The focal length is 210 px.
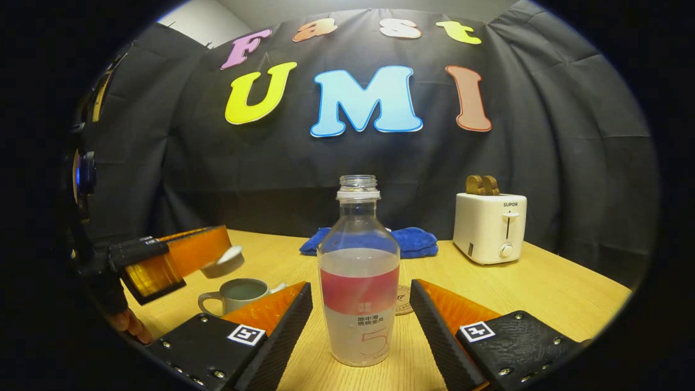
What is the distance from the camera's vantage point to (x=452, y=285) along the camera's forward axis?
0.272m

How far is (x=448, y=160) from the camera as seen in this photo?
52.8 centimetres

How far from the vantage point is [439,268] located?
13.81 inches

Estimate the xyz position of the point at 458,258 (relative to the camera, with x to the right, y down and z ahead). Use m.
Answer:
(0.249, 0.163, 0.382)

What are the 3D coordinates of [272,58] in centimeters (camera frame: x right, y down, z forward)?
(-32.4, -65.4, 60.9)

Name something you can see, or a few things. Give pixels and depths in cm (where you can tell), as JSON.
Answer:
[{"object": "round coaster", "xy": [403, 300], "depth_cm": 24.8}, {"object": "bottle", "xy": [359, 275], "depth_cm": 11.1}, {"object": "grey-green teapot", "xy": [238, 294]}]

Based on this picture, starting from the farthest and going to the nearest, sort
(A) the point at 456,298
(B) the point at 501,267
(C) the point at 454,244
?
(C) the point at 454,244 > (B) the point at 501,267 > (A) the point at 456,298

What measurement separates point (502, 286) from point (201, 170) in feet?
3.249

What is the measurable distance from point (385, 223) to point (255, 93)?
0.701 metres

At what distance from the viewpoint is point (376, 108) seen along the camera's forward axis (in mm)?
551

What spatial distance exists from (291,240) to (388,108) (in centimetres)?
54.3

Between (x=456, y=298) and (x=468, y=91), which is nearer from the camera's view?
(x=456, y=298)

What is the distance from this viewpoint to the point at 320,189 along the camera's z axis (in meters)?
0.594

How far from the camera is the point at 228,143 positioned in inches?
24.81

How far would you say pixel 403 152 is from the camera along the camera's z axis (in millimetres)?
547

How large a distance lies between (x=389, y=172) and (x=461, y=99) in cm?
38.0

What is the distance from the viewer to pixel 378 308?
0.113 meters

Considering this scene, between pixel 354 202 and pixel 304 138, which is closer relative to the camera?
pixel 354 202
